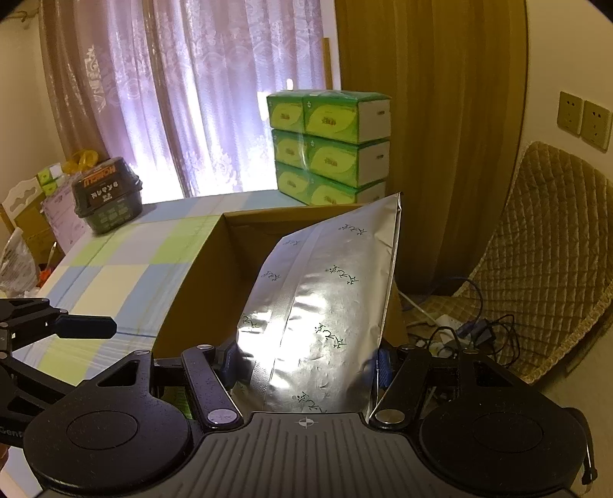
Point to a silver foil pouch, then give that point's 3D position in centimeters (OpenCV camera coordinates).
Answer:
(326, 291), at (0.9, 1.1, 11.9)

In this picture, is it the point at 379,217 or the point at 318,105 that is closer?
the point at 379,217

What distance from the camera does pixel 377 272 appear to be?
120mm

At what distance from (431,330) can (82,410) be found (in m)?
0.723

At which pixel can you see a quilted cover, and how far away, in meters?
(536, 249), 0.494 meters

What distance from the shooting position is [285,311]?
118mm

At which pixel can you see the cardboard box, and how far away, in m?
[199,276], 0.320 m

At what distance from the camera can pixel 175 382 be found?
0.085 meters

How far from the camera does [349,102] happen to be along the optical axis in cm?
40.8

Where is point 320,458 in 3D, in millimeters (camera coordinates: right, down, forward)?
(3, 37, 46)

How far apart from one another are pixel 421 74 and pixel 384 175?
28.4cm

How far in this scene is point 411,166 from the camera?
2.181 ft

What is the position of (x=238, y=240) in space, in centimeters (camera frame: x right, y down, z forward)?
(-9.8, -3.6, 41.5)

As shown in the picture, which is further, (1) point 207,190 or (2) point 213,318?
(1) point 207,190

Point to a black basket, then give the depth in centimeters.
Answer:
[107,199], 61.1 centimeters

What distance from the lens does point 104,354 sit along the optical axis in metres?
0.368

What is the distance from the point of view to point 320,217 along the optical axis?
1.248 feet

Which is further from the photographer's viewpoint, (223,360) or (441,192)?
(441,192)

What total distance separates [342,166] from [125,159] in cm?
159.9

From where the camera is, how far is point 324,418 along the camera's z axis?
58mm

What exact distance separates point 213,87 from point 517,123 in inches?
54.59
